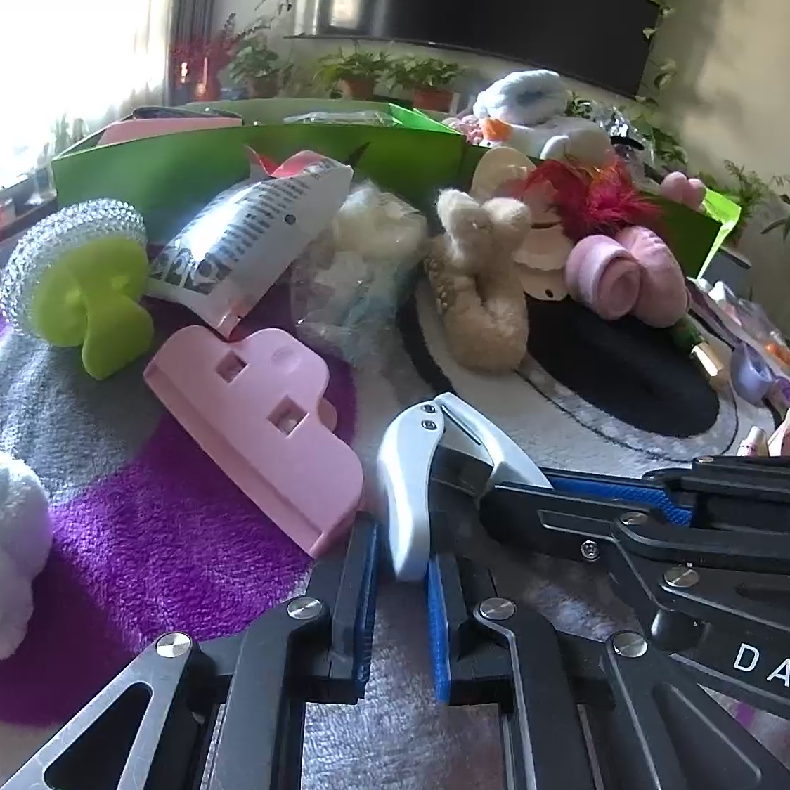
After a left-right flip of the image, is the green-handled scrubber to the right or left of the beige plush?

right

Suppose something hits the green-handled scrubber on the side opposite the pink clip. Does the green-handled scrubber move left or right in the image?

right

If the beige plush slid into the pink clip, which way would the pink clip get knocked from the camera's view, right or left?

left

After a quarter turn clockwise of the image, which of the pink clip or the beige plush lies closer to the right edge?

the beige plush

